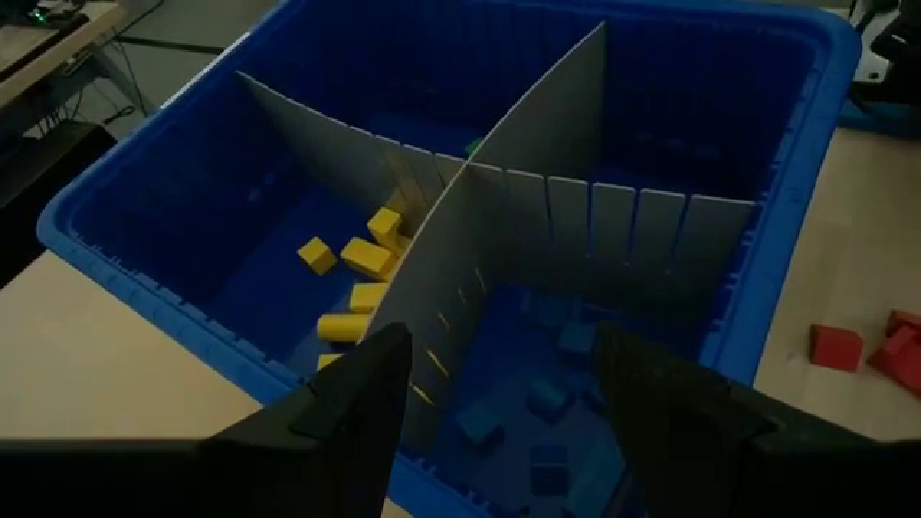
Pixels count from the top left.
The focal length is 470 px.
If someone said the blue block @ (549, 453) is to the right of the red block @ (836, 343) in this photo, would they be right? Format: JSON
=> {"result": "no"}
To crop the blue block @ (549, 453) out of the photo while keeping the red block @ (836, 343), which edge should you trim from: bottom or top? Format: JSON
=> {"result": "bottom"}
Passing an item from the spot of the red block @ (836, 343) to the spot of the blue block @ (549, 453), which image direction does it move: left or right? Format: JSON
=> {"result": "left"}
